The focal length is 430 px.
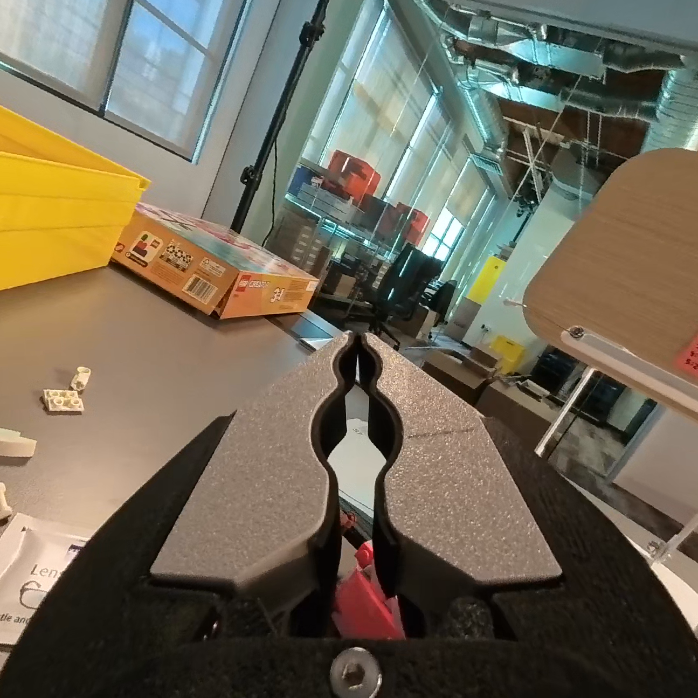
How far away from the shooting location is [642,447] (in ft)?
11.139

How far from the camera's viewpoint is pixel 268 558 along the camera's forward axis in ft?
0.214

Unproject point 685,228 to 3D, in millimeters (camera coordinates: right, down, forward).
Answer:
(321, -113, 413)

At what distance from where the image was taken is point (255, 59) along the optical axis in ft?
11.209

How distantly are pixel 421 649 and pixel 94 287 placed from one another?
0.449 m

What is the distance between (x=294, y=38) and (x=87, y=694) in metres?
3.979

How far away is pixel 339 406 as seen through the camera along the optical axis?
104mm

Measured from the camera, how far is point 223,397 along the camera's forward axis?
333 mm

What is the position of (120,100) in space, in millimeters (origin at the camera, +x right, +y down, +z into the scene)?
(-1452, -1568, 2913)

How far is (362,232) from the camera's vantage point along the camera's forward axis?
4.457m

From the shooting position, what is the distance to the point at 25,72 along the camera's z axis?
2429 millimetres

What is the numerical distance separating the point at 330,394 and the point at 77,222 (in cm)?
36.8

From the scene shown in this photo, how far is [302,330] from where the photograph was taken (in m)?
0.623

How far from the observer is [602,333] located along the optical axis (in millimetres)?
414

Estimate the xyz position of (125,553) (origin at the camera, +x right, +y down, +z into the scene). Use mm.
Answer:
(-35, 32, 67)

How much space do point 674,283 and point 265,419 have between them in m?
0.450
